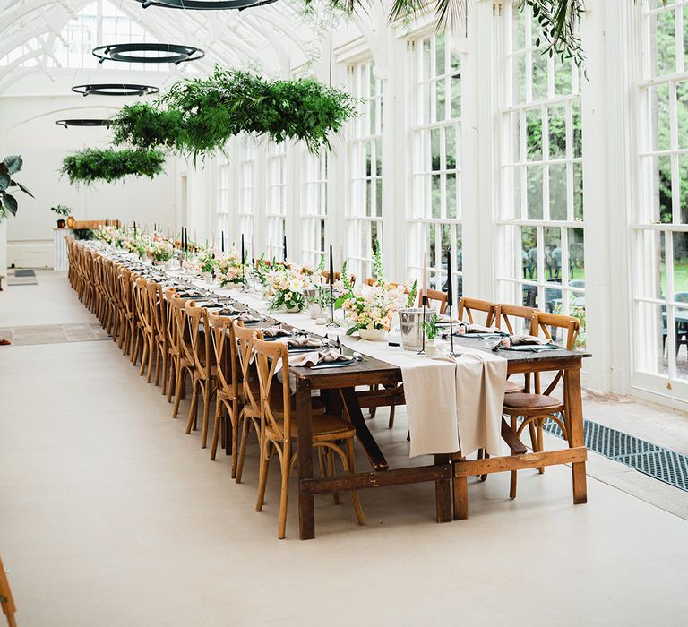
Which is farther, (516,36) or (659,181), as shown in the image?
(516,36)

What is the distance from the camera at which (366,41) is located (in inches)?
396

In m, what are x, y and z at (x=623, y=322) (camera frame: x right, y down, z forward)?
(2.02, 0.07, 6.42)

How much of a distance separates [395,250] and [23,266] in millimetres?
15528

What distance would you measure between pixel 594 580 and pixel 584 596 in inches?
6.1

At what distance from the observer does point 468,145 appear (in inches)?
322

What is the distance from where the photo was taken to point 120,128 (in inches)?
447

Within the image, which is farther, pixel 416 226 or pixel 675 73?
pixel 416 226

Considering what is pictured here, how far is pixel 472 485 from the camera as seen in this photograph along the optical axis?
179 inches

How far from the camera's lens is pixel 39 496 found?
443cm

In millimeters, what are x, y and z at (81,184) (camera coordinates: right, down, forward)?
(-6919, -3383, 23359)

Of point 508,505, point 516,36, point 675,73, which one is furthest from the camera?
point 516,36

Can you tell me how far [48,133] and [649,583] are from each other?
22.9 m

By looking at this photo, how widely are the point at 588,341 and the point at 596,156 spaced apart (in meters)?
1.38

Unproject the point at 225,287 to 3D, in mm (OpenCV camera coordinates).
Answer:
(-1104, -246, 8258)

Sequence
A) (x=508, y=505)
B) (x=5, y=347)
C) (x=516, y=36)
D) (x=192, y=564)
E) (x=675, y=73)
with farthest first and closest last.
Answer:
(x=5, y=347), (x=516, y=36), (x=675, y=73), (x=508, y=505), (x=192, y=564)

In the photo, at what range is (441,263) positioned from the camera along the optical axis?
9.20 meters

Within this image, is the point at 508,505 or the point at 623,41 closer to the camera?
the point at 508,505

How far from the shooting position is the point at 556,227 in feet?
23.8

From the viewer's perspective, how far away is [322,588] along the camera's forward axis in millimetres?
3264

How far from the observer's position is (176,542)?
3.77 meters

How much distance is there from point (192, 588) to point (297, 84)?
397 cm

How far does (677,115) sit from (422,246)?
402 centimetres
